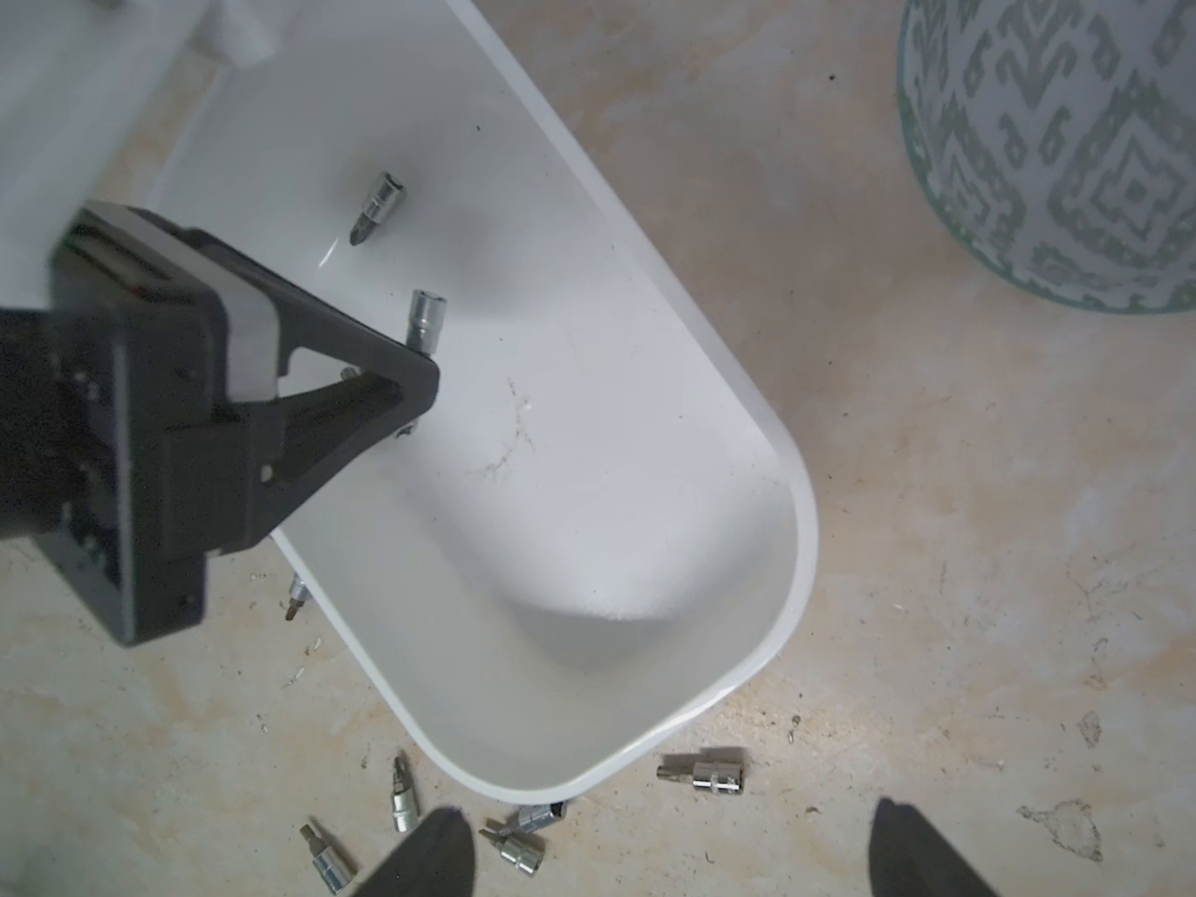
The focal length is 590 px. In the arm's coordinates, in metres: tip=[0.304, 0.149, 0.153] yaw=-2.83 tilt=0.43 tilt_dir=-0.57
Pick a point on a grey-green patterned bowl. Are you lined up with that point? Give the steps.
Grey-green patterned bowl: at (1182, 98)
Spot straight below the gripper: (777, 568)
Offset right in the image: about 0.111 m
Offset up in the image: about 0.143 m
Image right, in the arm's axes = (cos(yaw), sin(yaw)) = (cos(-2.83), sin(-2.83)) = (-0.952, -0.307)
Image up, in the arm's axes = (-sin(yaw), cos(yaw)) = (0.307, -0.952)
Move = offset right * image right + offset up * image up = 0.111 * (-0.952, -0.307) + 0.143 * (0.307, -0.952) = (-0.062, -0.170) m
Goal = tip + move = (0.304, 0.149) + (-0.062, -0.170) = (0.242, -0.021) m
Distance to move = sqrt((-0.062)^2 + (-0.170)^2) = 0.181 m
Lined up (within 0.02 m)? 0.181 >= 0.02, so no
